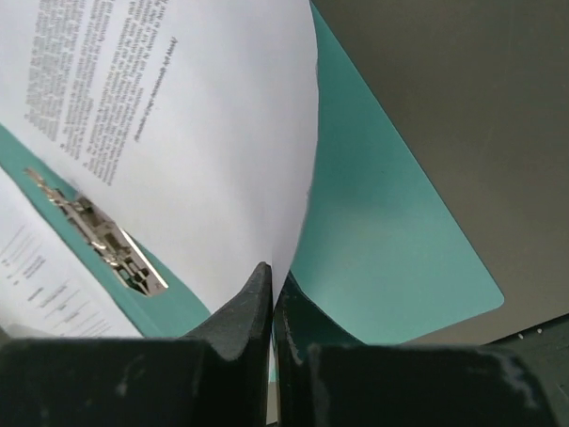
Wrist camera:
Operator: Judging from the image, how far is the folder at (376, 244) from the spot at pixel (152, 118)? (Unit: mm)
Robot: 147 mm
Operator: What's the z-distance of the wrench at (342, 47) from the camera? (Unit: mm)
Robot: wrench not found
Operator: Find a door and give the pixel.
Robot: no door in view
